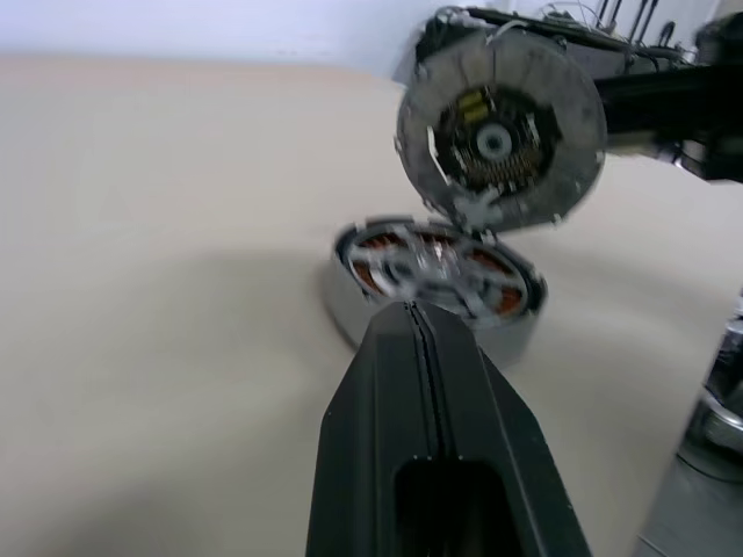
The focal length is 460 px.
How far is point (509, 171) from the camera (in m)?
0.168
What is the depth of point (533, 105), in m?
0.149
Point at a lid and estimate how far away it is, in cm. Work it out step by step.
Pixel: (502, 139)
Opposite edges: (398, 148), (603, 110)
Size in the image = sqrt((603 - 398)**2 + (148 - 110)**2) = 208 px
Real size ~ 7.3 cm
Distance = focal length * real size / size in the image = 460 * 7.3 / 208 = 16.1 cm
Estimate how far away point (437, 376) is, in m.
0.067
